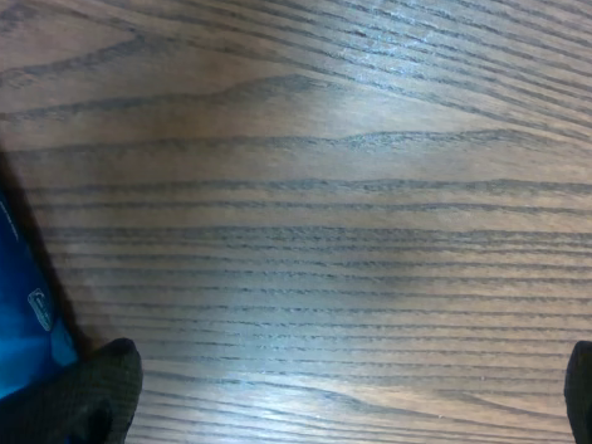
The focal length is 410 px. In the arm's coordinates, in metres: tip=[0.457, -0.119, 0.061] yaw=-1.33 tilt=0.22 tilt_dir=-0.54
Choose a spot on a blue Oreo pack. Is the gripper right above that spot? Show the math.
Blue Oreo pack: at (9, 347)
Spot straight below the gripper: (319, 254)
Offset right in the image ≈ -0.098 m
Offset up in the image ≈ -0.016 m
Image right, in the arm's axes = (cos(yaw), sin(yaw)) = (cos(-1.33), sin(-1.33)) = (0.238, -0.971)
Image up, in the arm's axes = (-sin(yaw), cos(yaw)) = (0.971, 0.238)
Move = offset right · image right + offset up · image up = -0.098 · (0.238, -0.971) + (-0.016) · (0.971, 0.238) = (-0.039, 0.091) m
Goal = tip + move = (0.457, -0.119) + (-0.039, 0.091) = (0.418, -0.028) m
Distance to move = √((-0.039)² + 0.091²) = 0.099 m
Lined up (within 0.02 m)? 0.099 ≥ 0.02, so no
